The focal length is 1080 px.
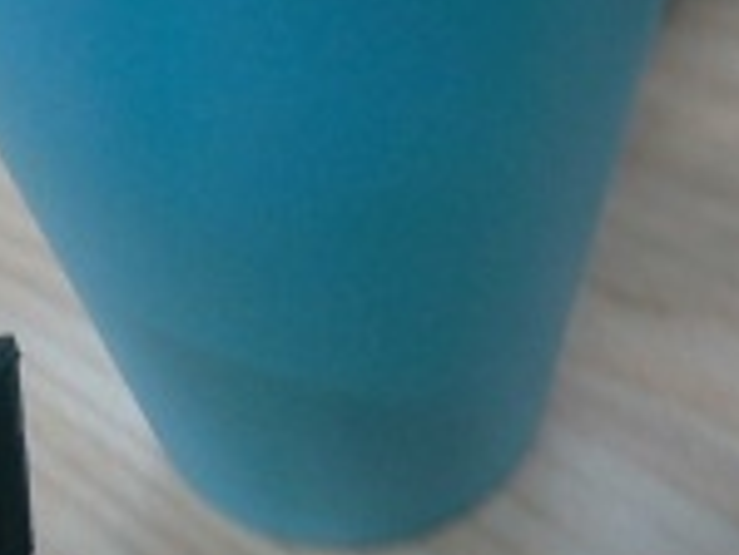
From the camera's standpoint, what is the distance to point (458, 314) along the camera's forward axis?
0.110 m

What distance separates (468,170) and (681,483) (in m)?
0.077

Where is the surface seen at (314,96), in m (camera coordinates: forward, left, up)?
(0.083, 0.004, 0.014)

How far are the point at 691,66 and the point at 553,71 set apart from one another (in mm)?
135

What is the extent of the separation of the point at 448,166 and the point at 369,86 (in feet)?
0.041

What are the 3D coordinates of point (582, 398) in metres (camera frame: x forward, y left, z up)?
(0.162, -0.032, -0.018)

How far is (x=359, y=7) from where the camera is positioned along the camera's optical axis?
7.7cm

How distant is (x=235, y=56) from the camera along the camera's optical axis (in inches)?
3.13

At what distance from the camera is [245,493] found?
0.457ft

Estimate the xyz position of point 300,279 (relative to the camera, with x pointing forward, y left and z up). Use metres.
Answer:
(0.100, 0.006, 0.000)

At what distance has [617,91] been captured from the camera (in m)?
0.102

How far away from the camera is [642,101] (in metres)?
0.208

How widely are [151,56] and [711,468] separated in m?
0.106

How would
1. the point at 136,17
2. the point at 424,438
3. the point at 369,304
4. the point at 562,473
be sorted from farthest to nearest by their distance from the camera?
1. the point at 562,473
2. the point at 424,438
3. the point at 369,304
4. the point at 136,17

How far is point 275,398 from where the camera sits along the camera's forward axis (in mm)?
117

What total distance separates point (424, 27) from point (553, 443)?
91 mm

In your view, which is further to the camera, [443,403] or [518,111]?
[443,403]

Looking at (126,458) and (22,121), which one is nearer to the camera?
(22,121)

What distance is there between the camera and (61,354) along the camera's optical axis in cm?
17.4

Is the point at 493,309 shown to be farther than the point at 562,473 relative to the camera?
No

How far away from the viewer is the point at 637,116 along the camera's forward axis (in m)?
0.205

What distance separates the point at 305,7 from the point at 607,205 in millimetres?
123

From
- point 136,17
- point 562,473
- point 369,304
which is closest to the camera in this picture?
point 136,17
